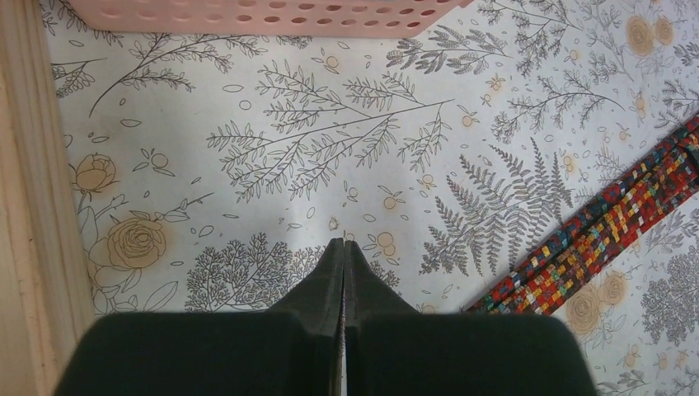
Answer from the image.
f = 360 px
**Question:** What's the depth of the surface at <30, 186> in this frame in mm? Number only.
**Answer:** 129

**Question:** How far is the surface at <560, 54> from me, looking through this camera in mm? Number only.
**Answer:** 297

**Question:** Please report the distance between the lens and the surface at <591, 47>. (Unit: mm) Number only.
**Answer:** 312

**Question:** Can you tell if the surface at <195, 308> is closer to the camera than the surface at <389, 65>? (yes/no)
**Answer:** yes

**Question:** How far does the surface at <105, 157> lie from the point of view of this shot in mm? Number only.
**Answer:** 177

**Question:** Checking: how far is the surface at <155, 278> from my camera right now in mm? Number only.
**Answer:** 182

